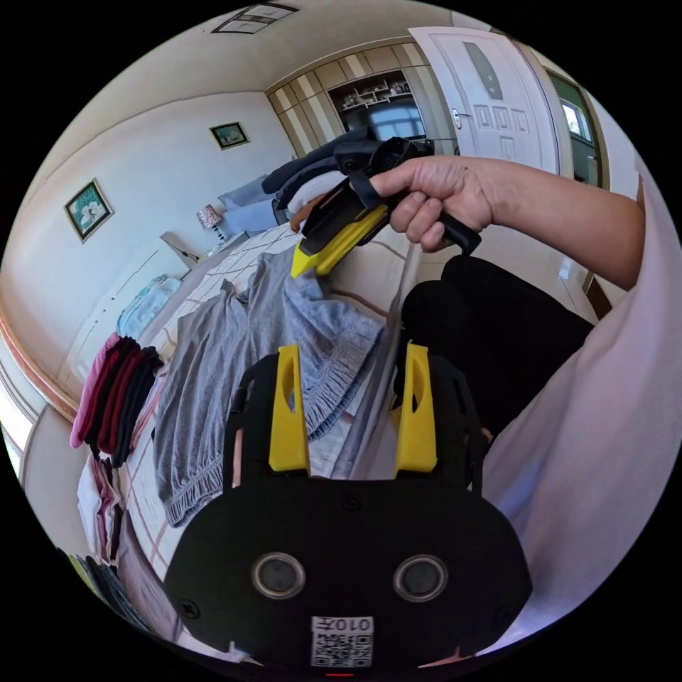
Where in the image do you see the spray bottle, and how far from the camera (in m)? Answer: Spray bottle not found.
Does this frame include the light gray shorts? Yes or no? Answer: Yes.
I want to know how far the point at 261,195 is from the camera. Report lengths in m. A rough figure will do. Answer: 2.2
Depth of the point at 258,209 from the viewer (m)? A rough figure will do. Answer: 1.8
